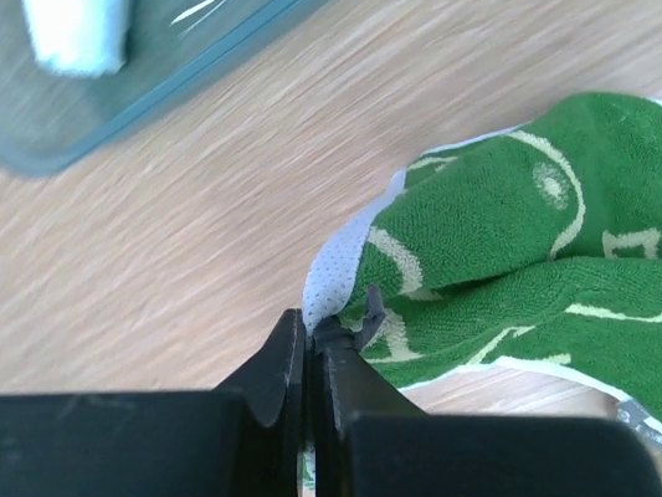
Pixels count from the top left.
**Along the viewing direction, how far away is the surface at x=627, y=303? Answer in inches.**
Roughly 9.0 in.

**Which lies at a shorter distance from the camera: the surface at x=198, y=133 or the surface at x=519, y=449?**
The surface at x=519, y=449.

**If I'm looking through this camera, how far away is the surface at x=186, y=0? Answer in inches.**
Roughly 13.5 in.

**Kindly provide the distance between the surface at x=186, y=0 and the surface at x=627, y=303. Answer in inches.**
Roughly 13.1 in.

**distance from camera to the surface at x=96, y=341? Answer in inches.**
Roughly 17.0 in.

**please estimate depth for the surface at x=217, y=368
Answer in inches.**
Roughly 15.0 in.

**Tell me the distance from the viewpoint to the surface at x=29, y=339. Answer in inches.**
Roughly 18.4 in.

